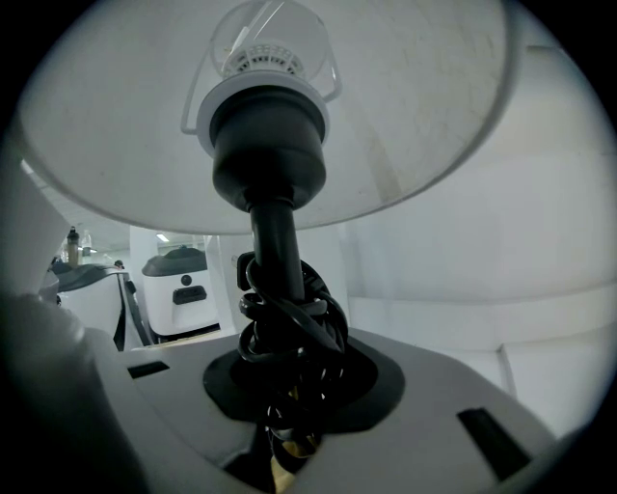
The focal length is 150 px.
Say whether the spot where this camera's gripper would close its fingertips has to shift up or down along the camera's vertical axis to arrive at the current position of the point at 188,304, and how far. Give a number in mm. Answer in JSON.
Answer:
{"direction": "down", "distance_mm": 224}

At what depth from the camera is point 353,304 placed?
0.29 meters

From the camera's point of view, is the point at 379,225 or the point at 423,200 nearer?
the point at 423,200

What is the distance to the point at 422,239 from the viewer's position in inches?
7.59

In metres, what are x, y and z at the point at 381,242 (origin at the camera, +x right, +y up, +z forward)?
(0.131, 0.009, 0.248)

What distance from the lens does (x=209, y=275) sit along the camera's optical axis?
36.4cm

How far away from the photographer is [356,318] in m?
0.28

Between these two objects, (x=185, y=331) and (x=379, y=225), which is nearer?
(x=379, y=225)

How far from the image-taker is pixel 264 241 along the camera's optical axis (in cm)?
7.3

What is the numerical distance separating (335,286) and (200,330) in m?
0.74

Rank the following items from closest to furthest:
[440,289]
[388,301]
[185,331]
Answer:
[440,289] → [388,301] → [185,331]

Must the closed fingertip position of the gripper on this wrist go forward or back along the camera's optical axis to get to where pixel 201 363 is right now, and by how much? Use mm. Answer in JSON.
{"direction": "back", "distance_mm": 60}

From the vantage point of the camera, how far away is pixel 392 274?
0.23 m

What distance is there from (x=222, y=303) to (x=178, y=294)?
0.42 meters

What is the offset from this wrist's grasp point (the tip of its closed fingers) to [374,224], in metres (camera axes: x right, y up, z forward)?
(0.128, 0.096, 0.149)

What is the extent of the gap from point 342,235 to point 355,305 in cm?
15.1

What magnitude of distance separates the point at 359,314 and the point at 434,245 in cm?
19.3

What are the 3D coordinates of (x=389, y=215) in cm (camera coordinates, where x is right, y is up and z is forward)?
(14.1, 5.6, 23.1)

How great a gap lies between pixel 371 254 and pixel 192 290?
79.4 cm

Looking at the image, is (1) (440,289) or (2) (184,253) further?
(2) (184,253)

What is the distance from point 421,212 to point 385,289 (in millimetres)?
147

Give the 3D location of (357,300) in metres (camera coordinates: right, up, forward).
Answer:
(0.100, -0.110, 0.285)

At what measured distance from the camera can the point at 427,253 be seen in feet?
0.62

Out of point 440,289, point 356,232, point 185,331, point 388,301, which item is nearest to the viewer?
point 440,289

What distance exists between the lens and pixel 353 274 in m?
0.30

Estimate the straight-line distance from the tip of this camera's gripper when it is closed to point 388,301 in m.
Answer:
0.20

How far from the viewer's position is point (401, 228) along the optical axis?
21.8 centimetres
